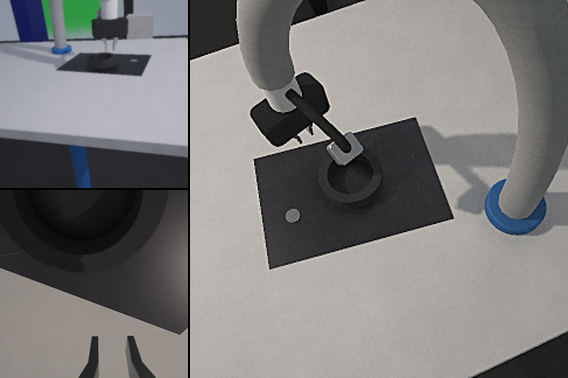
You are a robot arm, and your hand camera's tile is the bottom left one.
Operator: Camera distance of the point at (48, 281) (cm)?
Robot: Around 18.2 centimeters.
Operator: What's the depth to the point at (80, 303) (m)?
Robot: Around 0.199 meters.
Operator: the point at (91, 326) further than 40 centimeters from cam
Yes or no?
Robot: No.
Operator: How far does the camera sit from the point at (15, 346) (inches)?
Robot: Around 9.7 inches.
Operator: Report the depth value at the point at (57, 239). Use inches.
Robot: Around 5.8 inches.
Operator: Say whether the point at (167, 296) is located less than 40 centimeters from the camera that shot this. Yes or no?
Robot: Yes.
